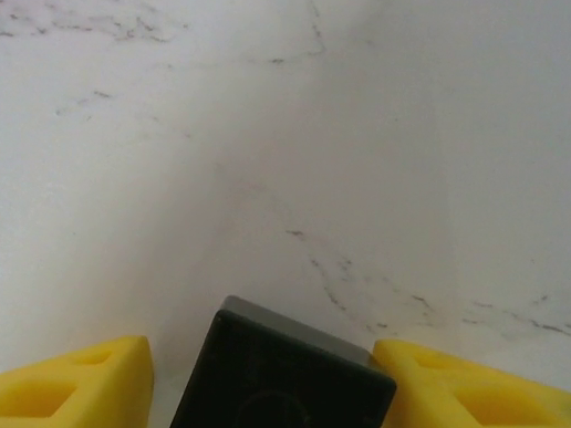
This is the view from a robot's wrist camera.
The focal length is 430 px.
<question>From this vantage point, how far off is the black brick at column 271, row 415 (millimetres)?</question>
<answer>About 69 mm.</answer>
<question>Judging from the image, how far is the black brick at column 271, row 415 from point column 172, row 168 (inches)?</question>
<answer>Close to 2.1 in.</answer>
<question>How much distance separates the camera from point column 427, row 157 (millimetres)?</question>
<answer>Its depth is about 97 mm.</answer>
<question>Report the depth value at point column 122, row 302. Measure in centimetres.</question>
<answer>Estimated at 9.2 cm.</answer>
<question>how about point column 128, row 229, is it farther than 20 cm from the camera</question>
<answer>no</answer>
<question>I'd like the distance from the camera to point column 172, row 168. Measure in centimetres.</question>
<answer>Looks like 9.4 cm.</answer>
